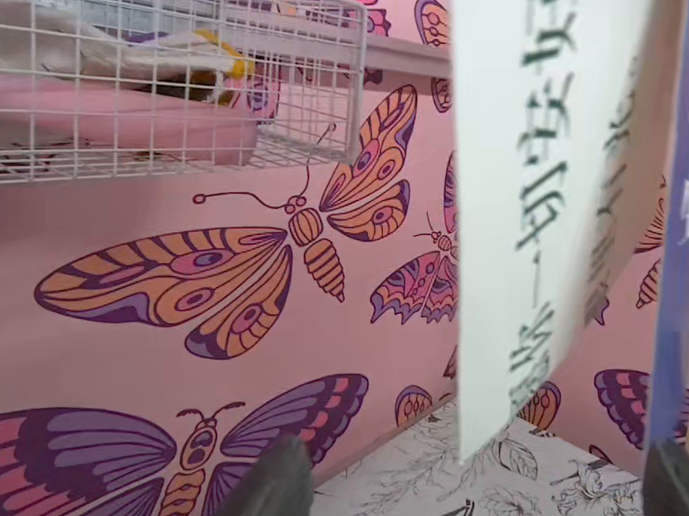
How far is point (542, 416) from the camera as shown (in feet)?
2.463

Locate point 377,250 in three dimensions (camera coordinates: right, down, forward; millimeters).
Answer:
(39, -10, 626)

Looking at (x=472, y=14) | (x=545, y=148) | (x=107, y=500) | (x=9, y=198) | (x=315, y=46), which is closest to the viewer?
(x=472, y=14)

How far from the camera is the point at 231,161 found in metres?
0.273

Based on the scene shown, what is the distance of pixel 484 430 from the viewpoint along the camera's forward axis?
11.9 cm

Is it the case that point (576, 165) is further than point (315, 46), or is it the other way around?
point (315, 46)

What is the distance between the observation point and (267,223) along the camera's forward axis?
51.8 cm

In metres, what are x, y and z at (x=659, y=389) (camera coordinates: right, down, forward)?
(0.070, 0.028, 0.117)

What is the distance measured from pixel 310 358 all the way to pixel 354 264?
3.74 inches

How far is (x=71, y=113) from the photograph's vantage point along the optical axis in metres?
0.237

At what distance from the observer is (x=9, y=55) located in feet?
0.778

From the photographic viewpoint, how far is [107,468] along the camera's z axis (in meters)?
0.479

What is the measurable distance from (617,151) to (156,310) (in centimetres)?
41.5

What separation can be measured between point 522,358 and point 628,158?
4.9 centimetres

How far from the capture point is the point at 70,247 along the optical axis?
1.384 ft

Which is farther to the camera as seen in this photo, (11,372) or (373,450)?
(373,450)

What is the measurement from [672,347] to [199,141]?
0.679ft

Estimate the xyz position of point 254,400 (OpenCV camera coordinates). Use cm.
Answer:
(-7.2, 11.5, 56.0)

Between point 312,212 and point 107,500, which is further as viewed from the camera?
point 312,212

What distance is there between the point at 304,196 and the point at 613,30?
0.460 m

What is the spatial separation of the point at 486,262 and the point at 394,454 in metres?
0.589

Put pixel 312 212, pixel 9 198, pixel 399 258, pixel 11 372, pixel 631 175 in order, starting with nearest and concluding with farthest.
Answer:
pixel 631 175, pixel 9 198, pixel 11 372, pixel 312 212, pixel 399 258

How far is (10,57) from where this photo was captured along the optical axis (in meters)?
0.237
